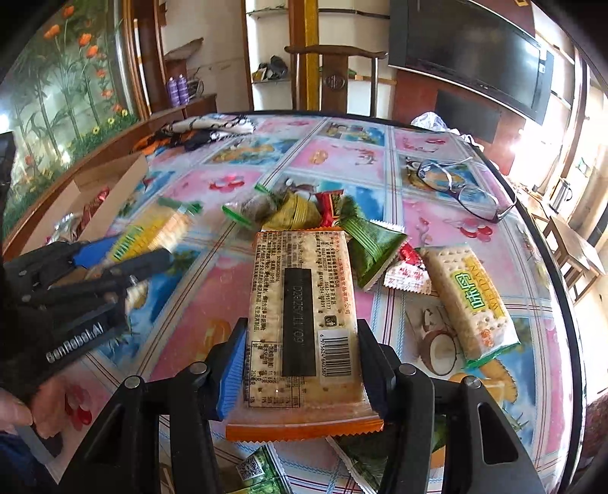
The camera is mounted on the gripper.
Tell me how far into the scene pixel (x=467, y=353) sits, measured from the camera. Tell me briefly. Along the camera's viewing axis, pixel (x=467, y=353) is 11.6 cm out.
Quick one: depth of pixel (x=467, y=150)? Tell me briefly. The camera is separated from pixel (x=467, y=150) by 33.6 cm.
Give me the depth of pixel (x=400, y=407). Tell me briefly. Relative to the camera, pixel (x=400, y=407) sits at a depth of 6.2 cm.
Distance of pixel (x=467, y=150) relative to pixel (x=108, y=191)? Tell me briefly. The segment joining pixel (x=108, y=191) and pixel (x=467, y=150) has a length of 62.7 cm.
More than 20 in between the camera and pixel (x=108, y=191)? no
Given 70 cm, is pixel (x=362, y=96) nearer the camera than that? no
